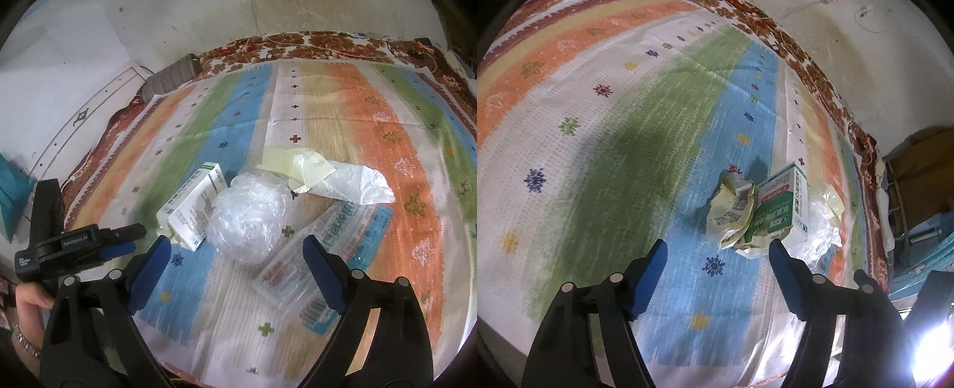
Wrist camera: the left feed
[INFO] nearer the camera, the mat at (x=387, y=125) or the grey folded cloth at (x=170, y=76): the mat
[INFO] nearer to lens (the floral red-brown cloth at (x=298, y=44) / the spot at (x=185, y=250)): the spot at (x=185, y=250)
[INFO] the spot at (x=269, y=281) depth estimate: 0.179 m
